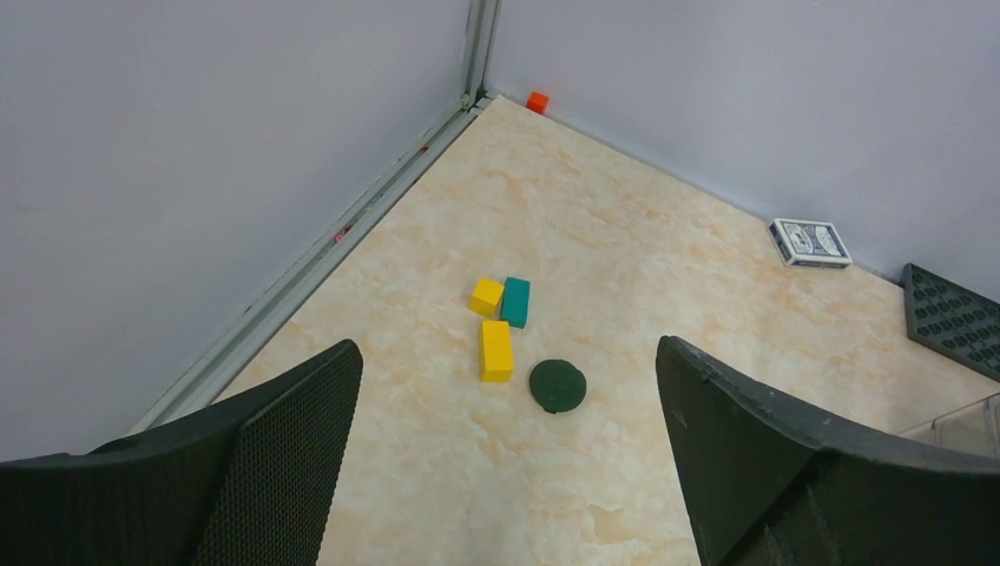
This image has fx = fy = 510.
<question>Grasp planning: width of the dark green round disc? Give it in centimeters. A rough figure will do. Reply in plain English.</question>
<answer>My estimate is 5 cm.</answer>
<question>From the camera, how far is the teal block? Give it in centimeters. A rough figure will do. Reply in plain English.</question>
<answer>I'd say 51 cm.</answer>
